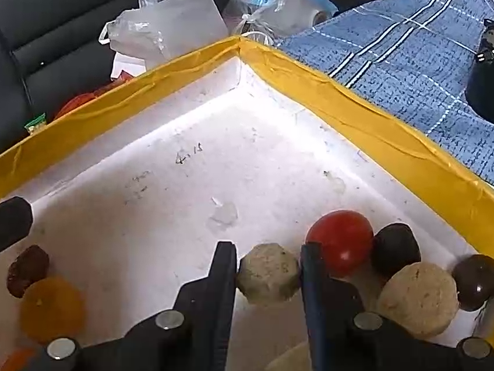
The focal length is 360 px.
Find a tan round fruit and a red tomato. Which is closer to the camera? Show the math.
Tan round fruit: pixel (417, 297), depth ≈ 12.4 cm
Red tomato: pixel (340, 241), depth ≈ 14.7 cm
Depths: 12.4 < 14.7
Closer: tan round fruit
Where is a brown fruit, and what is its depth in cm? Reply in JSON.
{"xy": [28, 262], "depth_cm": 14.7}
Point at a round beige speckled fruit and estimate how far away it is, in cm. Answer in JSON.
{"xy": [268, 275], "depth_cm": 10.8}
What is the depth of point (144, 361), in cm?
6.2
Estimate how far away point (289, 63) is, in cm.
21.0
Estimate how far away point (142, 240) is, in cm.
17.6
